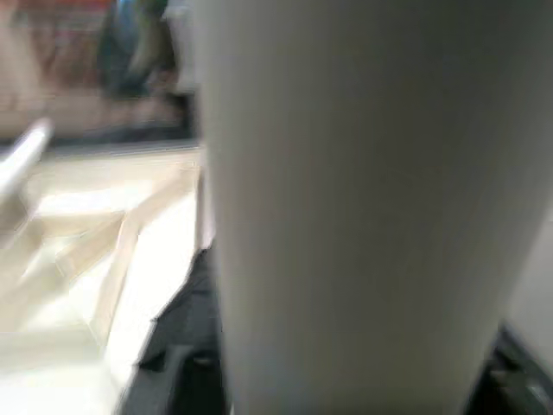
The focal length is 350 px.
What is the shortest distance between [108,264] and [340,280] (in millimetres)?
338

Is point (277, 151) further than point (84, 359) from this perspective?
No

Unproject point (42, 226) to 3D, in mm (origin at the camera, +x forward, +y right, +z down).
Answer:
(373, -249, 23)

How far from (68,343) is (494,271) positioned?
0.28m

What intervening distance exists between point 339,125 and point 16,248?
1.359 ft

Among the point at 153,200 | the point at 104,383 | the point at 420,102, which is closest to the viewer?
the point at 420,102

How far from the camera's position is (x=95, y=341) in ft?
0.81

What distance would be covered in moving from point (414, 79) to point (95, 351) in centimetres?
27.6

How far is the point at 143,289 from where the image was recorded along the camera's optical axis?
31.0 cm

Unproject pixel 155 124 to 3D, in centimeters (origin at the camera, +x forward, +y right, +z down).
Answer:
(74.8, -25.7, -17.2)

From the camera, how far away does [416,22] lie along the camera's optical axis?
0.04m

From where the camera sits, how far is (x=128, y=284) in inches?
12.25

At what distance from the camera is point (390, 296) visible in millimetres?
48

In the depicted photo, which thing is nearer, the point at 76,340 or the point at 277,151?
the point at 277,151

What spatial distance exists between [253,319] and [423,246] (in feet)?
0.09

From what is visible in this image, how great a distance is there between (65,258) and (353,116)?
35.5 cm

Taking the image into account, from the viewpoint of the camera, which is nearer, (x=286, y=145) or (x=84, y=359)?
(x=286, y=145)

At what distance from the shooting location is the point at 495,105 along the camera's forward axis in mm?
43

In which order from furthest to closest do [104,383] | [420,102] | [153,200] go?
[153,200] → [104,383] → [420,102]

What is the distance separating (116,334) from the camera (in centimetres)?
26.3

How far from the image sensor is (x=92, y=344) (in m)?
0.25

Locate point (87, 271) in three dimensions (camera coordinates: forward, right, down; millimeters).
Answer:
(324, -175, 62)

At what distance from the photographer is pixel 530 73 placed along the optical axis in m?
0.04
